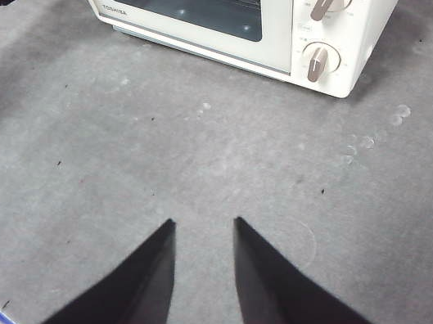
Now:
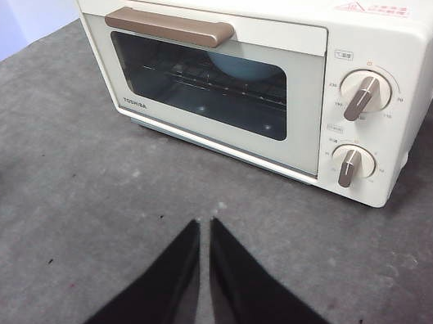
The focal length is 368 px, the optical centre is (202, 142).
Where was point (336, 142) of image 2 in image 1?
[305, 41]
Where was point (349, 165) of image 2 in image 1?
[316, 62]
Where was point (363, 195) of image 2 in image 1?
[329, 87]
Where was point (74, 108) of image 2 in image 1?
[54, 17]
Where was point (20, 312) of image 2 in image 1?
[41, 205]
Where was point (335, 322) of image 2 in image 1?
[301, 193]
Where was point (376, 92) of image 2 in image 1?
out of view
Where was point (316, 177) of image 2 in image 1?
[289, 74]
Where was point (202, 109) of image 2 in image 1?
[182, 12]
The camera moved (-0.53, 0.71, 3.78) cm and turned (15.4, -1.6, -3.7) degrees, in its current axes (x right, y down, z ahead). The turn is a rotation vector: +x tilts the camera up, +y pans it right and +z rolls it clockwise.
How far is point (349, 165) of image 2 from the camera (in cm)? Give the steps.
In image 1: (316, 62)
Lens distortion: small
With the camera's turn undone = (316, 62) rotated by (-15.4, 1.6, 3.7) degrees = (327, 170)
Parallax in x = 327 − 349 = -22 px
Pixels from centre = 327 − 202 = 125 px
Depth = (focal length × move right − pixels from centre × move ahead) ÷ parallax = (368 × (-0.53) − 125 × 3.78) ÷ (-22) = (-195.04 − 472.5) ÷ (-22) = -667.54 ÷ (-22) = 30.3 cm
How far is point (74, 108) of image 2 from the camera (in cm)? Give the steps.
In image 1: (54, 17)
Lens distortion: small
With the camera's turn undone = (54, 17) rotated by (-15.4, 1.6, 3.7) degrees = (78, 113)
Parallax in y = 113 − 108 = 5 px, too small to triangulate
Estimated depth ≈ 59.5 cm
